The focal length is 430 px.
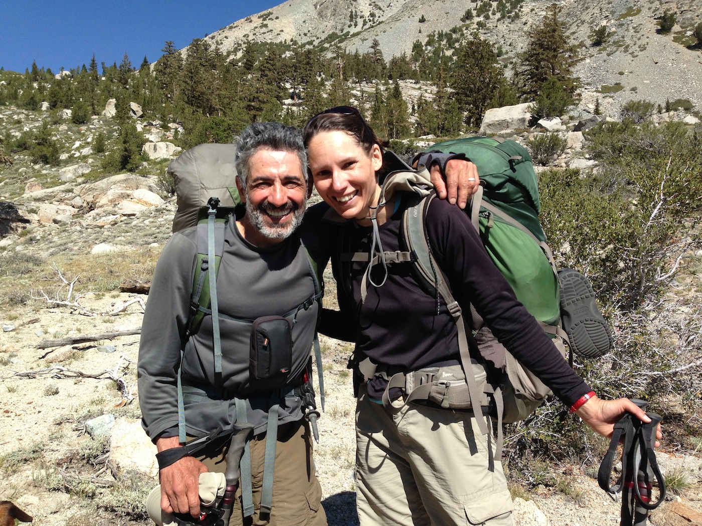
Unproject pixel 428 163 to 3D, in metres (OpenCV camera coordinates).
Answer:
(0.29, -0.37, 1.59)

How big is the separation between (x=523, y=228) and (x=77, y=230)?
1693 cm

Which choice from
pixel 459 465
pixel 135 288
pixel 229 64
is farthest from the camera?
pixel 229 64

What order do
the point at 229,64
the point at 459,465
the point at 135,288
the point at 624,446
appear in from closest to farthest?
the point at 624,446, the point at 459,465, the point at 135,288, the point at 229,64

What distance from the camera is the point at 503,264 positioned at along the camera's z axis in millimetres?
1489

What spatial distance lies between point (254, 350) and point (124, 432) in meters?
2.65

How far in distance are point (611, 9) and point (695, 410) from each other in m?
86.2

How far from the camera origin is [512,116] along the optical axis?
985 inches

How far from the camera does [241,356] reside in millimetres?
1588

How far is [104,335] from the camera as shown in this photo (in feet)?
18.6

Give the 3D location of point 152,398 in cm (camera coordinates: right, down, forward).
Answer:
(-71, 48, 154)

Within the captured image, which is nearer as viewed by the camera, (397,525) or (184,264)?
(184,264)

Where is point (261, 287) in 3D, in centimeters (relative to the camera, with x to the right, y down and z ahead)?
(-33, 9, 159)

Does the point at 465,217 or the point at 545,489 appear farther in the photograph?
the point at 545,489

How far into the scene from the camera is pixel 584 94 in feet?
135

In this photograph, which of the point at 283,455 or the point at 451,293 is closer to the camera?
the point at 451,293

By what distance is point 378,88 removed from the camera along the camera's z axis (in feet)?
170

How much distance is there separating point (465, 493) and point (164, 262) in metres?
1.33

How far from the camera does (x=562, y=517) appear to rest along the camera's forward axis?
2.76m

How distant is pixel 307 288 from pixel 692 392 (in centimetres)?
346

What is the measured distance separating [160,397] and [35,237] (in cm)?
1631

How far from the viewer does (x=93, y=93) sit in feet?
126

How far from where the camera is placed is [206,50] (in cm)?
5522
